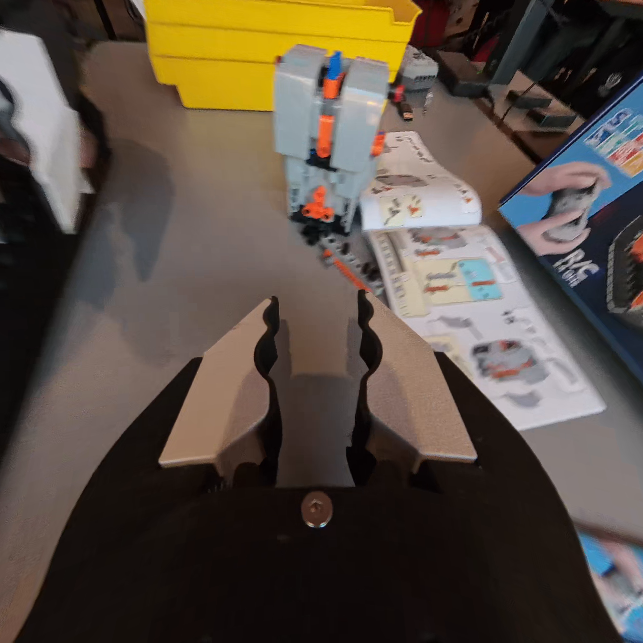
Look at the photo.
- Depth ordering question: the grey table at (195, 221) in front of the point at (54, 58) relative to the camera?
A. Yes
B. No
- B
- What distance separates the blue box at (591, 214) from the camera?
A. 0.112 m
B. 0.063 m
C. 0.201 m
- C
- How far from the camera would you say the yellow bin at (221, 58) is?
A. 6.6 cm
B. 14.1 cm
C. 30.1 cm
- C
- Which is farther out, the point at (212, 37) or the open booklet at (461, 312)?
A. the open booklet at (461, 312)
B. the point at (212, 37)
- B
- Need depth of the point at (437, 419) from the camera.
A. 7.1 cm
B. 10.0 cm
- A
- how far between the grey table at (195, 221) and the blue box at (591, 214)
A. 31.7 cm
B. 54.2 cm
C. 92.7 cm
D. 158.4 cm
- A
